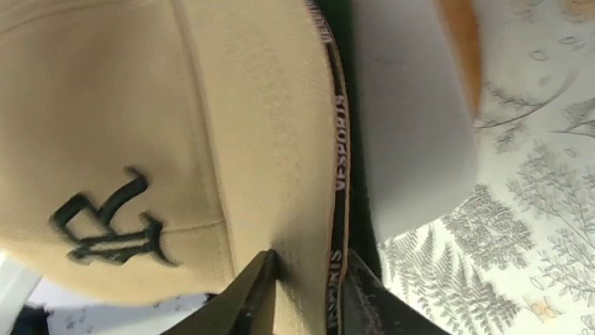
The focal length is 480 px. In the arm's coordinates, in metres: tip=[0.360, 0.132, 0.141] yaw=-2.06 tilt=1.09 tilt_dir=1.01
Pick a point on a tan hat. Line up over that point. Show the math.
Tan hat: at (139, 107)
Spot straight below the gripper: (307, 252)
Error right in the image ≈ -0.076 m
Error up in the image ≈ 0.016 m
Image right, in the arm's axes = (cos(yaw), sin(yaw)) = (cos(-2.06), sin(-2.06)) = (-0.470, -0.883)
Image up, in the arm's axes = (-sin(yaw), cos(yaw)) = (0.883, -0.470)
Move = error right * image right + error up * image up = -0.076 * (-0.470, -0.883) + 0.016 * (0.883, -0.470) = (0.050, 0.060) m
New position = tip + move = (0.360, 0.132) + (0.050, 0.060) = (0.410, 0.192) m
Distance to move = sqrt(0.050^2 + 0.060^2) = 0.078 m
Already lined up (within 0.02 m)? 0.078 >= 0.02, so no
